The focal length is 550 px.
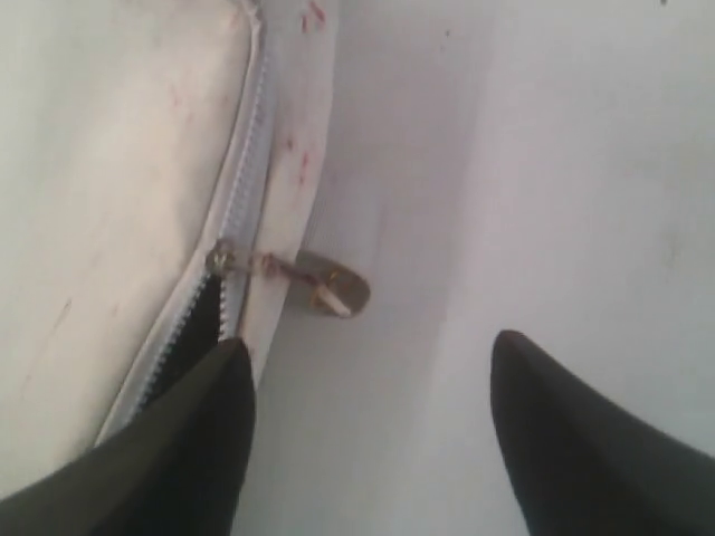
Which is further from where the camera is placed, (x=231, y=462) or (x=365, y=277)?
(x=365, y=277)

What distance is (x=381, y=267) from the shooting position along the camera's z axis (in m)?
0.26

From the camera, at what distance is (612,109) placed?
257 mm

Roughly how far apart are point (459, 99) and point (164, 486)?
23.8 centimetres

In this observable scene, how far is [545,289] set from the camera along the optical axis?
0.804 ft

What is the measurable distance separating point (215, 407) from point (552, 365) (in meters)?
0.06

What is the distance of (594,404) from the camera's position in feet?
0.28

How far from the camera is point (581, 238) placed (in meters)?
0.25

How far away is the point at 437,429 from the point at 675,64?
0.20m

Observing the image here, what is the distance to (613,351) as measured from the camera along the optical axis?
234 mm

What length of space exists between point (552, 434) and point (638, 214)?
0.19 meters

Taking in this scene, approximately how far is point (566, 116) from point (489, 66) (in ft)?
0.15

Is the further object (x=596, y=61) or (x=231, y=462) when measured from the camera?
(x=596, y=61)

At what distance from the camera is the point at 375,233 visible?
267 mm

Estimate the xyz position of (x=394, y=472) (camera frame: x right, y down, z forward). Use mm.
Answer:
(17, 99, 240)

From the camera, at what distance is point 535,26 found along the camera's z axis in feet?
0.90

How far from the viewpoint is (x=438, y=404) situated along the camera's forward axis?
24.3cm

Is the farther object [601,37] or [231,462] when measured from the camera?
[601,37]

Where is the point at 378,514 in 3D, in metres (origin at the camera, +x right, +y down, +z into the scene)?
(0.009, 0.115, 0.237)

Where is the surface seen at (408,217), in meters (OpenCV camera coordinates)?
(0.025, -0.013, 0.266)
